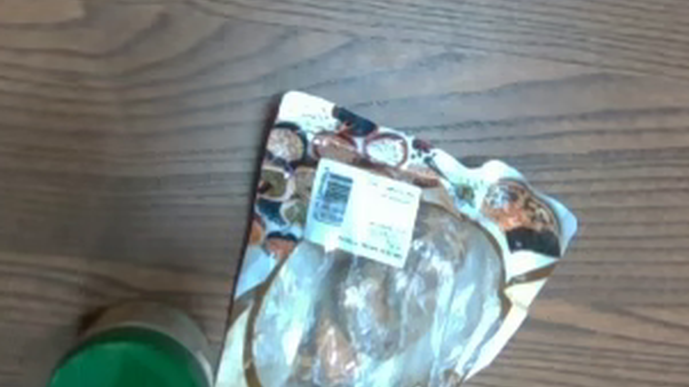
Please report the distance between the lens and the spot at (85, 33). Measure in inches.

It's 13.7 in away.

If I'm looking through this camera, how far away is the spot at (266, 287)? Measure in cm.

It's about 35.9 cm away.

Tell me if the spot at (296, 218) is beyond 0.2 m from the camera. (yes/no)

Yes

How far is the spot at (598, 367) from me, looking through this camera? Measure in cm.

39.6 cm from the camera.

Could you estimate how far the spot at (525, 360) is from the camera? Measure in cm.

Around 38.9 cm.

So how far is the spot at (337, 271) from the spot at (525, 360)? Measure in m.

approx 0.115 m

